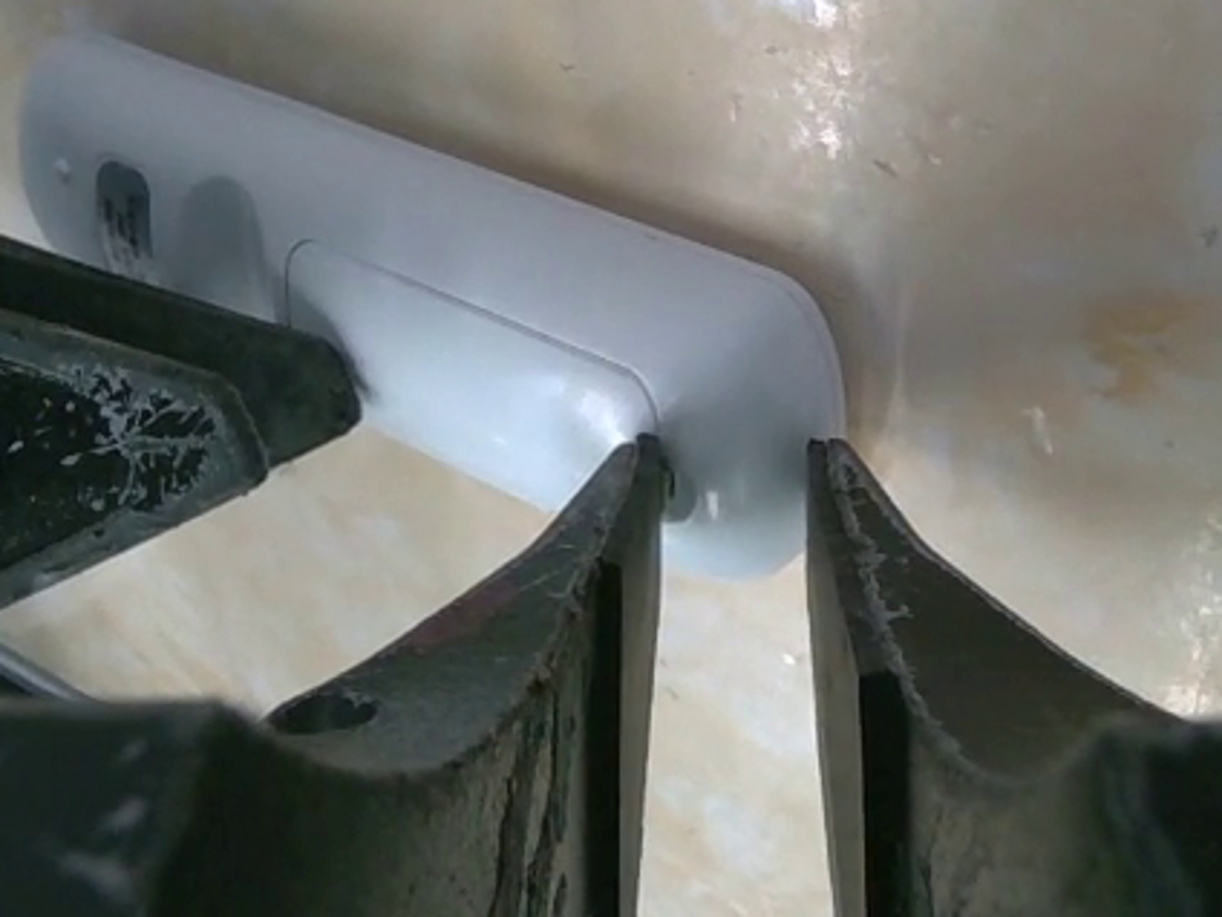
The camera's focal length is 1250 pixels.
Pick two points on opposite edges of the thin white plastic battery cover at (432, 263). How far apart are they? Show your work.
True size ≈ 3.8 cm
Endpoints: (375, 424), (467, 166)
Size in pixels = √((467 − 375)² + (424 − 166)²) = 274 px
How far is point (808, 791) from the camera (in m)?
0.200
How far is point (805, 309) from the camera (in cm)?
14.8
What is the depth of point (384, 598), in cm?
24.2
